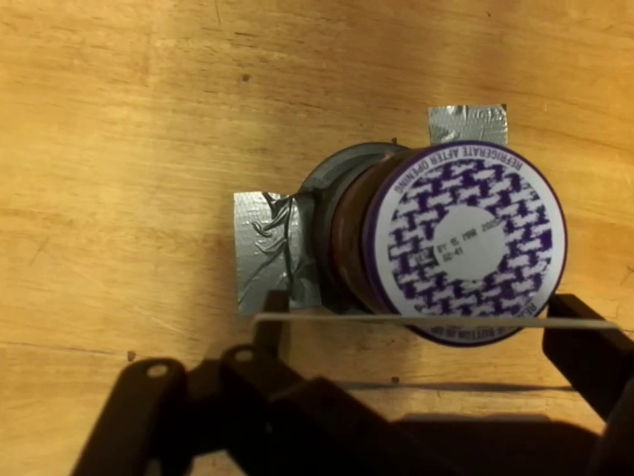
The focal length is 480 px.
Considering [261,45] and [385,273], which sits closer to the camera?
[385,273]

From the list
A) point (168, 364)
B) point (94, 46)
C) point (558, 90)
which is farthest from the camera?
point (558, 90)

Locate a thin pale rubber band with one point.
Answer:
[385, 320]

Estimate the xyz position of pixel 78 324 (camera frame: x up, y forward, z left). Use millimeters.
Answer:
(-48, 271, 132)

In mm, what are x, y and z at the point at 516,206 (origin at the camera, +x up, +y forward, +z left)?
(10, 152, -63)

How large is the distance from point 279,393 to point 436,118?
0.23 metres

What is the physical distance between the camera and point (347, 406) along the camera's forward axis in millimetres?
90

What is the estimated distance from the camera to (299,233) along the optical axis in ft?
0.92

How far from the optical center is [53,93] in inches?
10.46

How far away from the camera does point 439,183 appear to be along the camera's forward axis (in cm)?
15.3

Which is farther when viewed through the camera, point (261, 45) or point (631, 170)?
point (631, 170)

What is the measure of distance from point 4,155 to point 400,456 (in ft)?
0.90

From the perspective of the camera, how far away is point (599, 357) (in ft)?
0.42

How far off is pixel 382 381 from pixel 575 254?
14.2 centimetres

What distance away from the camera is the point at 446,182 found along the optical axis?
0.15 metres

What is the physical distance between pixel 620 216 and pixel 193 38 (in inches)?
10.88

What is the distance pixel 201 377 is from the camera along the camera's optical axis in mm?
115

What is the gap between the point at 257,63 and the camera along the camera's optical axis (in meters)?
0.27
